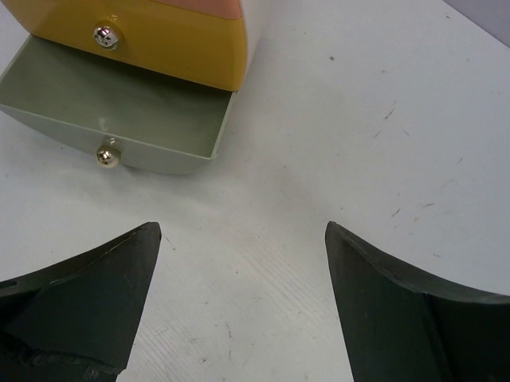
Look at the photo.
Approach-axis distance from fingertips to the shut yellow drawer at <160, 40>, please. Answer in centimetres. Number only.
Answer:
17.9
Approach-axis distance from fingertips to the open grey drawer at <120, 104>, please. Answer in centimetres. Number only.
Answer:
23.2
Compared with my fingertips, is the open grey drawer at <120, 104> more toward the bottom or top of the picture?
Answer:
top
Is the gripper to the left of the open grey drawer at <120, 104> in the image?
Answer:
nope
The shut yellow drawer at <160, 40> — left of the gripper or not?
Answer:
yep
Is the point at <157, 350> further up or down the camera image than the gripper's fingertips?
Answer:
down
